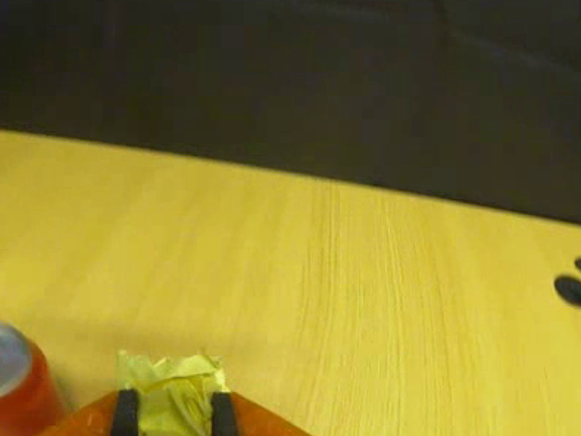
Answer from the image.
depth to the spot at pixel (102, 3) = 15.6 in
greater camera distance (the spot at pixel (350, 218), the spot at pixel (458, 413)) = The spot at pixel (350, 218)
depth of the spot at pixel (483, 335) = 16.6 in
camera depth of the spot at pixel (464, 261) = 19.8 in
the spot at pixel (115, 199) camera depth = 19.7 in
